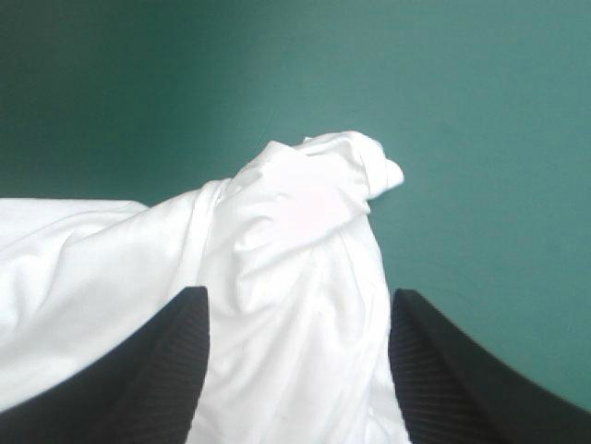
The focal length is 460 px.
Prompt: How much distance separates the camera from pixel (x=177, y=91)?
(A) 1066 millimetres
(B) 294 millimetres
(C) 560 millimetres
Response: B

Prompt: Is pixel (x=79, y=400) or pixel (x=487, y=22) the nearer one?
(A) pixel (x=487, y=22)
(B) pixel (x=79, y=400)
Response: B

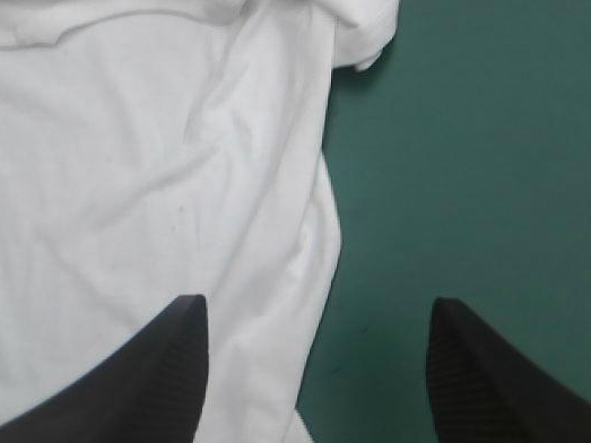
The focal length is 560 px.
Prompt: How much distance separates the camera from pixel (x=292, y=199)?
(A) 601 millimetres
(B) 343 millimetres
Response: B

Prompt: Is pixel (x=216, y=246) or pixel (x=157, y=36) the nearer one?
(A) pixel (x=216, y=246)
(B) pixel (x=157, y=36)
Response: A

